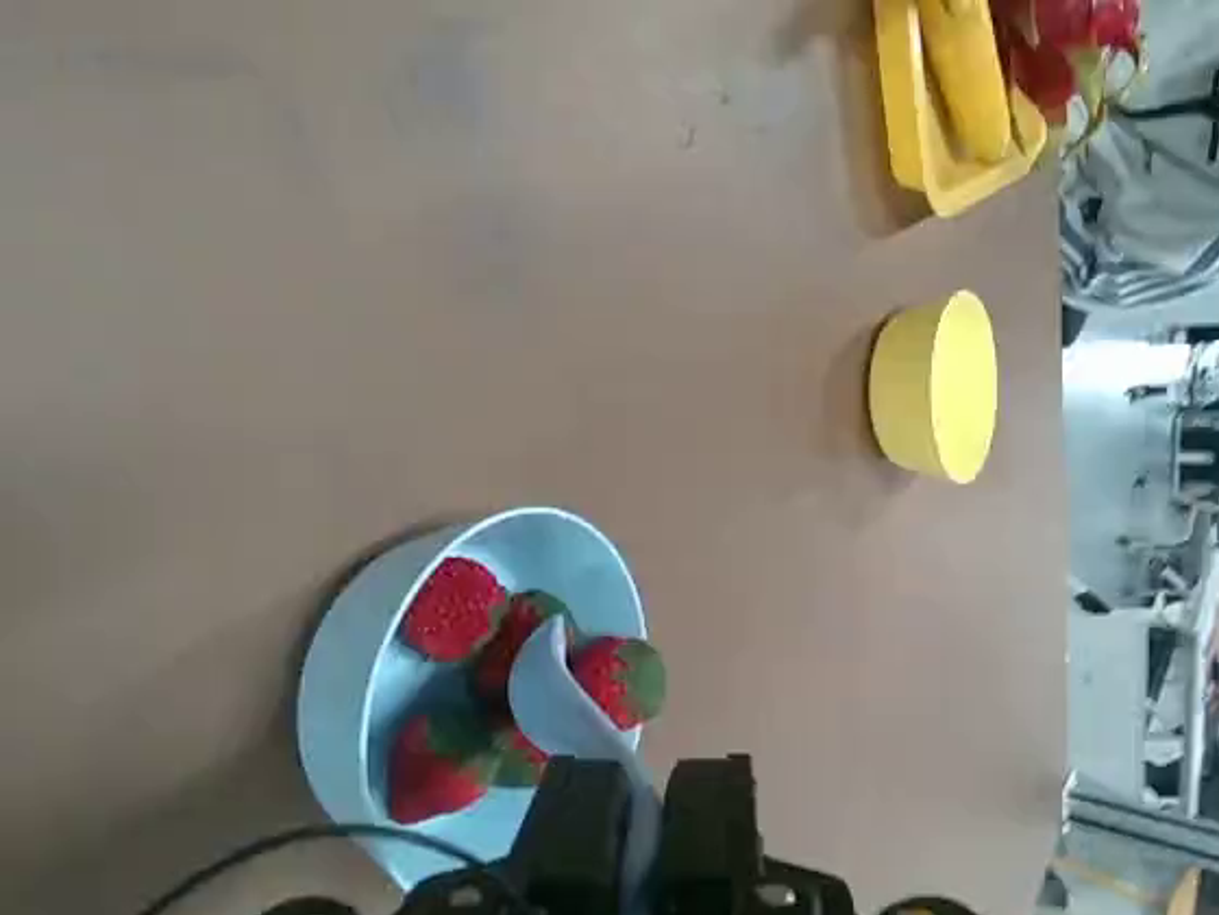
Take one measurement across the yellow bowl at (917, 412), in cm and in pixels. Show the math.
Actual size ≈ 9.8 cm
Edge pixels: (932, 308), (932, 473)
Size in the image = 473 − 308 = 165 px
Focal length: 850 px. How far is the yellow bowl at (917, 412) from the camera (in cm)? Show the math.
Distance = focal length × actual size / size in the image = 850 × 9.8 / 165 = 50.5 cm
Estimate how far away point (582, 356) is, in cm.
32.4
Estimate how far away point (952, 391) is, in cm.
57.0
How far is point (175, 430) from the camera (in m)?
0.21
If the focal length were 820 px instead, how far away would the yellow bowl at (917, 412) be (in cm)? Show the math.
Distance = focal length × actual size / size in the image = 820 × 9.8 / 165 = 48.7 cm
